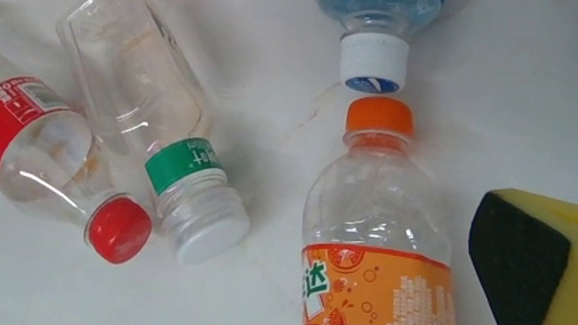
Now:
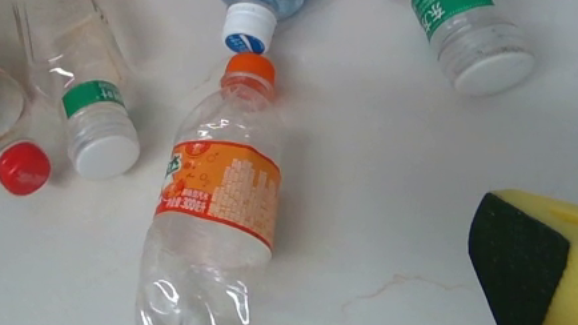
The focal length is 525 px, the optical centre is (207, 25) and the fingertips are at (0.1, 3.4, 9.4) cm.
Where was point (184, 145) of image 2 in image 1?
[325, 249]
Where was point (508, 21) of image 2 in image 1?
out of view
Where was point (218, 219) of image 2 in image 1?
out of view
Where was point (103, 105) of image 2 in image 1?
[200, 177]
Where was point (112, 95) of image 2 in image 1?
[206, 157]
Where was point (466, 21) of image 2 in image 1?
out of view
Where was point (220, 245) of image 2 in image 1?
out of view
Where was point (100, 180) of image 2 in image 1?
[206, 261]
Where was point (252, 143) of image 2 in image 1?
[418, 245]
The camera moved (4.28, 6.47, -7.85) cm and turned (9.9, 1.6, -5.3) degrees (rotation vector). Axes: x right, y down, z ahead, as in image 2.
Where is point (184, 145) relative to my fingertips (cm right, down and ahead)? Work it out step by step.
Match in image 1: (325, 249)
Lens distortion: small
Without the rotation = (325, 249) rotated by (-9.9, -1.6, 5.3) degrees = (293, 375)
Parallax in y = 375 − 145 = 230 px
Pixels from centre = 375 − 25 = 350 px
Depth = (focal length × move down − pixels from centre × move ahead) / parallax = (525 × 6.47 − 350 × (-7.85)) / 230 = (3396.75 − (-2747.5)) / 230 = 6144.25 / 230 = 26.7 cm
Right of the camera = (x − centre x) × depth / focal length = (184 − 207) × 26.7 / 525 = -1.2 cm
Down from the camera = (y − centre y) × depth / focal length = (145 − 25) × 26.7 / 525 = 6.1 cm
From the fingertips = (right, down, depth) − fingertips = (-1.2, 6.1, 26.7) − (0.1, 3.4, 9.4) = (-1.3, 2.7, 17.3) cm
Between the fingers? no
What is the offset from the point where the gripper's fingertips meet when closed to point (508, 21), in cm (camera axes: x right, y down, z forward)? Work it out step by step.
Match in image 1: out of view, so can't triangulate
Estimated depth ≈ 25.2 cm
Right of the camera ≈ 14.6 cm
Down from the camera ≈ -0.2 cm
From the fingertips = (right, down, depth) − fingertips = (14.6, -0.2, 25.2) − (0.1, 3.4, 9.4) = (14.5, -3.6, 15.8) cm
Between the fingers? no
